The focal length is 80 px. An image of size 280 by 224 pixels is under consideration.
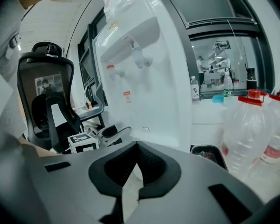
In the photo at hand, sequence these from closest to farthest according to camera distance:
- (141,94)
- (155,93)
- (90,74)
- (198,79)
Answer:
(155,93) < (141,94) < (198,79) < (90,74)

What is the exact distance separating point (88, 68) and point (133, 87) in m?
2.25

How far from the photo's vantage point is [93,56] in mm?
1282

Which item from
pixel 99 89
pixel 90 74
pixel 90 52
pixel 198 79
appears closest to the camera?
pixel 198 79

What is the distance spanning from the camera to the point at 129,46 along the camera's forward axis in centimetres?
17.1

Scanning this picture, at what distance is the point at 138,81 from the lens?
0.22 meters

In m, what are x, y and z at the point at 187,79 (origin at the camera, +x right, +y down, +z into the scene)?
(0.092, -0.062, 0.124)

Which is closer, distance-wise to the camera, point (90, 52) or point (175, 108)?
point (175, 108)

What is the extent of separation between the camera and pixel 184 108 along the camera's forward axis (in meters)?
0.15

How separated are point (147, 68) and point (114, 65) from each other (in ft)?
0.47

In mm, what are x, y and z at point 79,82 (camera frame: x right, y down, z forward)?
(-1828, -841, 1822)

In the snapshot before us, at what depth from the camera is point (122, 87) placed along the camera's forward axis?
26.4cm

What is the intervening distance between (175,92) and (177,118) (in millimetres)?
72

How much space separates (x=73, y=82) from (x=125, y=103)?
2.50 metres

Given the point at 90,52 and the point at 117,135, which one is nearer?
the point at 117,135

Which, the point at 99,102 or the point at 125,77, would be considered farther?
the point at 99,102

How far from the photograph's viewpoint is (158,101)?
206 mm

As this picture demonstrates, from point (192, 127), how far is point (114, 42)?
24.27 inches

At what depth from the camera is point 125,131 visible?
24.9cm

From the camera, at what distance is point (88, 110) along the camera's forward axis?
3.798ft

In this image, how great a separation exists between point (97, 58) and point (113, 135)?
307 millimetres

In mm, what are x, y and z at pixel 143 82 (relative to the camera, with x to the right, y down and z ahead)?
(11, -85, 210)

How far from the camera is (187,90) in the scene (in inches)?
5.15
